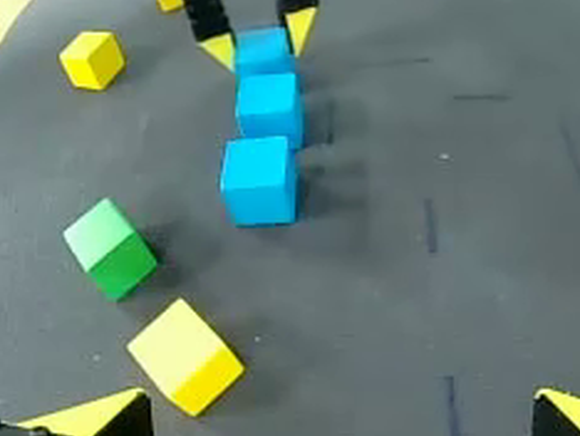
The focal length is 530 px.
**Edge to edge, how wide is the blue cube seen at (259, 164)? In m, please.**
0.034 m

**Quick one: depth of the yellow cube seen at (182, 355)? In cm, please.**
18.3 cm

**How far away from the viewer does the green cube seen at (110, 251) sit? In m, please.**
0.214 m

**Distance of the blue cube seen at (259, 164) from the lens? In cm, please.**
23.5 cm

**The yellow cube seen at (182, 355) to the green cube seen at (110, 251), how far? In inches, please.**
2.6 in

